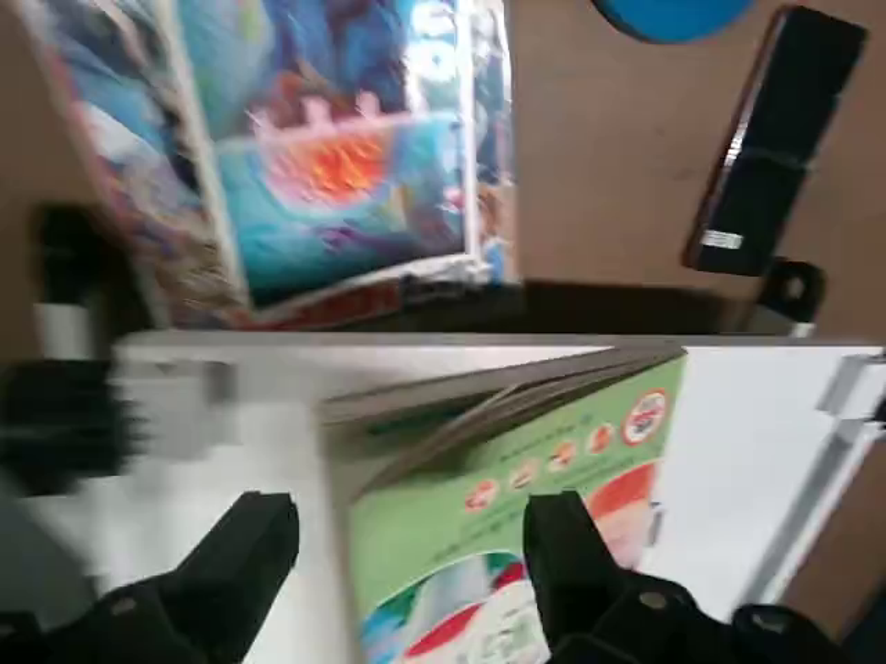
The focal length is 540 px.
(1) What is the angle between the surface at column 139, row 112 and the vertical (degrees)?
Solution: 88
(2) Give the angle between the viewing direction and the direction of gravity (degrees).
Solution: 31
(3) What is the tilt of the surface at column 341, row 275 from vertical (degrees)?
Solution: 72
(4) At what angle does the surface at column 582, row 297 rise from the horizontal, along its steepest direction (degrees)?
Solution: 0
